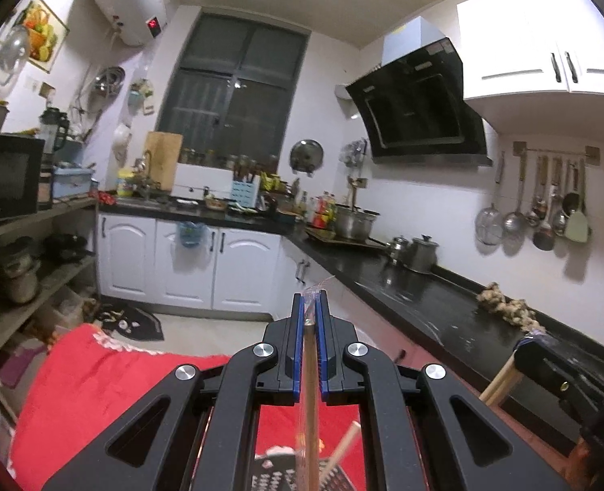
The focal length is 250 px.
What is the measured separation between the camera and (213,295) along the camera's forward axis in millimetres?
1579

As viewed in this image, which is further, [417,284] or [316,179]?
[316,179]

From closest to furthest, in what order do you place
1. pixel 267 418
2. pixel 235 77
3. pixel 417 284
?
pixel 267 418, pixel 417 284, pixel 235 77

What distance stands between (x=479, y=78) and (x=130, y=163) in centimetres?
227.7

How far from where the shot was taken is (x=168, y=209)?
4.600 ft

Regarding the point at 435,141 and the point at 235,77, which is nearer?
the point at 435,141

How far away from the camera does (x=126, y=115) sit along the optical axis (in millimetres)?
1378

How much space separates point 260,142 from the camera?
2.038 metres

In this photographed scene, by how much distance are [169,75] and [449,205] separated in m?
2.276

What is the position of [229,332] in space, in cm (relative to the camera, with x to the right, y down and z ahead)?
(-47.7, 57.2, 152.6)

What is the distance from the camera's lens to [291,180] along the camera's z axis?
209.7 cm

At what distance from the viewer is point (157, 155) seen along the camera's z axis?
1.650 m

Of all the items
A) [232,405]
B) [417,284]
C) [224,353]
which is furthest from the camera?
[224,353]

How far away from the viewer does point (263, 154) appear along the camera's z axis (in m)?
2.057

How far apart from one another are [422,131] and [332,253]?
0.780 m

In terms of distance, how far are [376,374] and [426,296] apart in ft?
2.641

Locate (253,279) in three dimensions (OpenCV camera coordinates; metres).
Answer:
(-0.321, 0.226, 1.634)

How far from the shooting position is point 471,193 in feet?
3.076

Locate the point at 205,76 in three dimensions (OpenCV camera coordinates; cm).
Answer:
(-88.6, -152.4, 175.5)

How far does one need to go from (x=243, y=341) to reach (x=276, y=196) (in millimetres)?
1154

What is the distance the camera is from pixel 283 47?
6.072ft

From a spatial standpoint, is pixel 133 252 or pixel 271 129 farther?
pixel 271 129

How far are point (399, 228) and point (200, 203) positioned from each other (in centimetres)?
143.8
